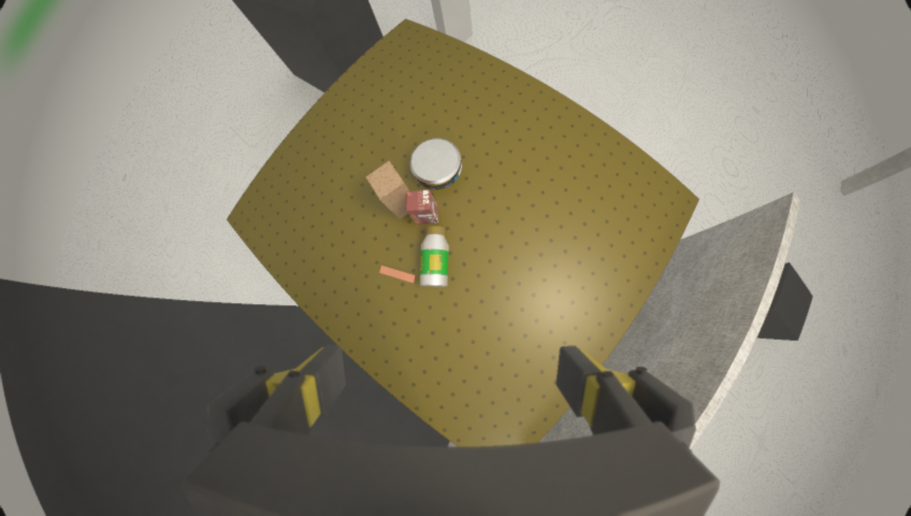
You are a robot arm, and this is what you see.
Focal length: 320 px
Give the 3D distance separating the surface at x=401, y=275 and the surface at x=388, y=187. around 15.2 cm
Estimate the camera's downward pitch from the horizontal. around 80 deg
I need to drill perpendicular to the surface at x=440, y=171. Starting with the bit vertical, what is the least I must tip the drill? around 0 deg
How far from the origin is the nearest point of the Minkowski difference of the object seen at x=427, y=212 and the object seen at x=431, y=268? around 1.3 cm
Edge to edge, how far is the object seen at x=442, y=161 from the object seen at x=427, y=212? around 2.9 cm
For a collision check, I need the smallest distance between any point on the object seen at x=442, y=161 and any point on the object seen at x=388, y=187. around 2.0 cm
